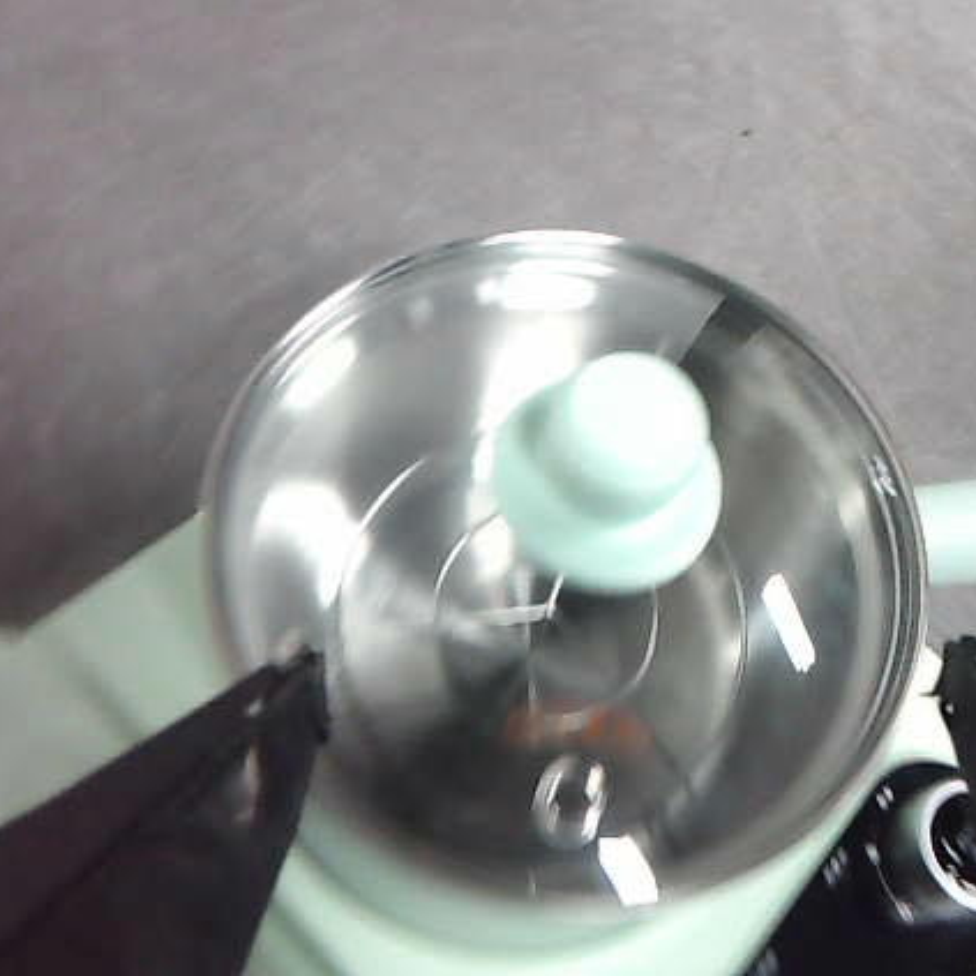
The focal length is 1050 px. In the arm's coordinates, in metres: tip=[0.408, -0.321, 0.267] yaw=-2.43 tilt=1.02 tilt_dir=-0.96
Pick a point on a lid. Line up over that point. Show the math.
Lid: pixel (550, 490)
Where the gripper would land: (563, 877)
Offset right in the picture ≈ -0.009 m
Offset up in the picture ≈ 0.063 m
Picture right, in the arm's axes = (cos(yaw), sin(yaw)) = (cos(-2.43), sin(-2.43)) = (-0.757, -0.653)
Picture up, in the arm's axes = (-sin(yaw), cos(yaw)) = (0.653, -0.757)
Move = offset right × picture right + offset up × picture up = -0.009 × (-0.757, -0.653) + 0.063 × (0.653, -0.757) = (0.048, -0.042) m
Goal = tip + move = (0.408, -0.321) + (0.048, -0.042) = (0.456, -0.363) m
Distance to move = √(0.048² + (-0.042)²) = 0.064 m
Lined up already (within 0.02 m)? 0.064 ≥ 0.02, so no
